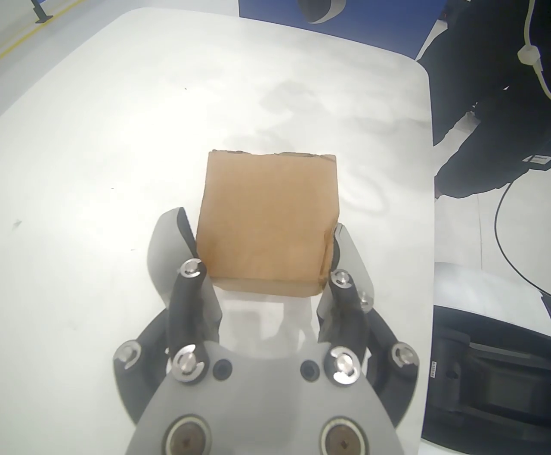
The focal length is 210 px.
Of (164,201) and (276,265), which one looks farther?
(164,201)

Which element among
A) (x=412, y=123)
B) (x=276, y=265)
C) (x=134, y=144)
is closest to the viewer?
(x=276, y=265)

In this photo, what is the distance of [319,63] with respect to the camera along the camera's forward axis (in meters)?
0.312

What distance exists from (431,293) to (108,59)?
0.546m

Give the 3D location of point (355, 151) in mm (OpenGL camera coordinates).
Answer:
(105, 91, -244)

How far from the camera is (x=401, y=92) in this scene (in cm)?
29.2

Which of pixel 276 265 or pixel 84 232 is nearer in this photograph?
pixel 276 265

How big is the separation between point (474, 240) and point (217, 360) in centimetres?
139.7

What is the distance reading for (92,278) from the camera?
179 mm

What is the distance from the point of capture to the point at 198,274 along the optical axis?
92mm

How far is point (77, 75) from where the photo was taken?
11.56 inches

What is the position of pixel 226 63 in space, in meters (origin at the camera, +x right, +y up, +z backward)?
(-0.064, 0.251, -0.306)

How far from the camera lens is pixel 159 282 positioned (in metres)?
0.091

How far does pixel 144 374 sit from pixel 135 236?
0.162m

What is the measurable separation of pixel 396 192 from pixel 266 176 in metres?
0.172

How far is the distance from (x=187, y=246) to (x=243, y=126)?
20.2 cm

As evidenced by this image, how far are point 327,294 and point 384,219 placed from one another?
0.157 metres

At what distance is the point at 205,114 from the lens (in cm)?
26.2

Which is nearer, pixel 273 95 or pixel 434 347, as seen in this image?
pixel 273 95

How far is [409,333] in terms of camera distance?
0.550ft

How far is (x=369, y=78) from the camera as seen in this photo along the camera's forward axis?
0.991 feet

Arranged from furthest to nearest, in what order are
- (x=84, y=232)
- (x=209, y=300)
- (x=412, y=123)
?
(x=412, y=123)
(x=84, y=232)
(x=209, y=300)

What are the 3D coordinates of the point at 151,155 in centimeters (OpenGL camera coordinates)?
(-13.6, 8.3, -23.5)
